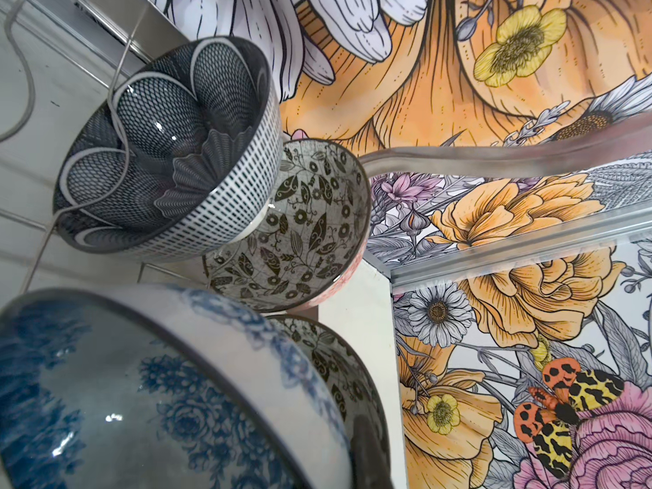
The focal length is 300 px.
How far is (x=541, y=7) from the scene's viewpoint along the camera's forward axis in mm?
221

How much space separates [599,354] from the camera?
0.399 m

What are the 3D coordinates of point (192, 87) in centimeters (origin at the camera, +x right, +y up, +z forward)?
(-7.4, 8.1, 17.6)

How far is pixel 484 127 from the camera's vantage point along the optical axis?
30.9cm

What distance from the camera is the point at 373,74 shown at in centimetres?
26.4

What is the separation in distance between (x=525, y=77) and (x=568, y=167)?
0.474 feet

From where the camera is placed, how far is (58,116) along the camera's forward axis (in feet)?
0.600

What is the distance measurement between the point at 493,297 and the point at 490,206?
0.173 m

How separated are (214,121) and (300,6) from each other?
111 millimetres

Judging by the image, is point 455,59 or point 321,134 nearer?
point 455,59

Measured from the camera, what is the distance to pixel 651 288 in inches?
15.46

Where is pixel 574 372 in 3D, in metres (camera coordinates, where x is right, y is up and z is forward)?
(0.369, -0.177, 0.407)

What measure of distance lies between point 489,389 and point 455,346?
0.081 meters

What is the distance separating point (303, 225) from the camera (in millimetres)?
239

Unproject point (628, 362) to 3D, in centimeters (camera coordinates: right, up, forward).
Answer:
(42.1, -15.3, 37.8)

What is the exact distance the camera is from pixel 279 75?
0.881ft

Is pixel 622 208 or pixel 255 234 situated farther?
pixel 622 208

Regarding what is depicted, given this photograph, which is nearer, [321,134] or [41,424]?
[41,424]

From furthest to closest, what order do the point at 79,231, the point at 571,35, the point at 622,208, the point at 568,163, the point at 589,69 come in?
the point at 622,208, the point at 589,69, the point at 571,35, the point at 568,163, the point at 79,231

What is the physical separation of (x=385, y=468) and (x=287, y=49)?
0.272m

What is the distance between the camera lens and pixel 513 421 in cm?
42.7

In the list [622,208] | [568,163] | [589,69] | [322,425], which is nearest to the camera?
[322,425]

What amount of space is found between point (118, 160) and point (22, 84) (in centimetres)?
6.3
